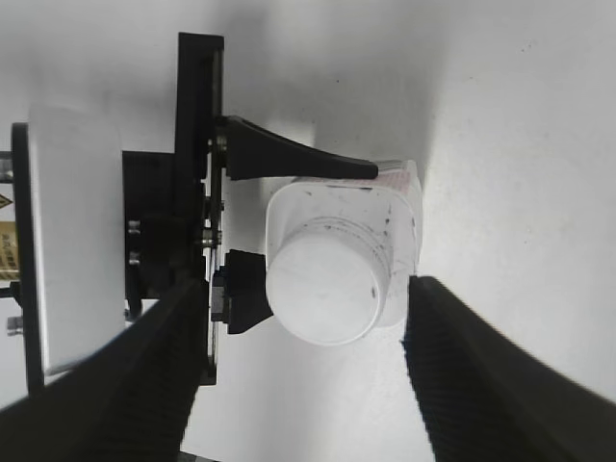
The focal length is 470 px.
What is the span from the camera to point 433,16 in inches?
9.06

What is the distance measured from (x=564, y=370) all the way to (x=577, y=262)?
0.215 ft

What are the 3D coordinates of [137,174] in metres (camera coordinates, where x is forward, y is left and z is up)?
(0.181, 0.066, 0.015)

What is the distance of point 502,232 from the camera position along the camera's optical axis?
253 millimetres

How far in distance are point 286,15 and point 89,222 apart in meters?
0.169

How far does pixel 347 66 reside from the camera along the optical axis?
24.7 centimetres

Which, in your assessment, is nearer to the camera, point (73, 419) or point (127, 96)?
point (73, 419)

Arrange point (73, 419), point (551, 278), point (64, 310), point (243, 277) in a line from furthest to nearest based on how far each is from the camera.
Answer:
point (551, 278), point (243, 277), point (64, 310), point (73, 419)

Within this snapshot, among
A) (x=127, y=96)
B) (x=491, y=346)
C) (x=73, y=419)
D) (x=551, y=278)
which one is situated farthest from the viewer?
(x=127, y=96)

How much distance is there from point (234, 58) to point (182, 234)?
0.124 meters

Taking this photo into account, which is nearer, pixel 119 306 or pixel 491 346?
pixel 491 346

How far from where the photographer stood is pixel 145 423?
0.081m

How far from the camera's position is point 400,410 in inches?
11.85

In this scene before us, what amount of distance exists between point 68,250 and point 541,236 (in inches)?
8.78

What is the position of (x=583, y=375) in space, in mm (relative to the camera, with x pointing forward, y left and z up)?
(266, -153, -91)

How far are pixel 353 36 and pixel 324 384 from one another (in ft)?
0.698

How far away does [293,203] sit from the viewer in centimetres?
17.0

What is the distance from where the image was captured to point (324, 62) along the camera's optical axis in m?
0.249

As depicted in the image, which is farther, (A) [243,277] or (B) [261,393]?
(B) [261,393]

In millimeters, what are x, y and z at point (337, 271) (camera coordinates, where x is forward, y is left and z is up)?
(144, -8, -18)

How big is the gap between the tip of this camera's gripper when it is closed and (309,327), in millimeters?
32

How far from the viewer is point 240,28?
0.833 ft

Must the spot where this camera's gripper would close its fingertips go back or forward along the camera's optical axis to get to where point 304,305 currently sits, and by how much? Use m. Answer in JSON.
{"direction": "forward", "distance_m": 0.029}

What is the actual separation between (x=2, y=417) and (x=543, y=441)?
0.072 metres

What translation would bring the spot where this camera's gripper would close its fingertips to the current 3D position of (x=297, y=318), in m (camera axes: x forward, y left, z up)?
(0.030, 0.003, -0.008)

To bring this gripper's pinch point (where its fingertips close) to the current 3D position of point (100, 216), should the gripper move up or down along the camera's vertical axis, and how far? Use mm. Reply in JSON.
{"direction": "up", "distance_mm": 25}

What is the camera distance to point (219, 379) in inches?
12.89
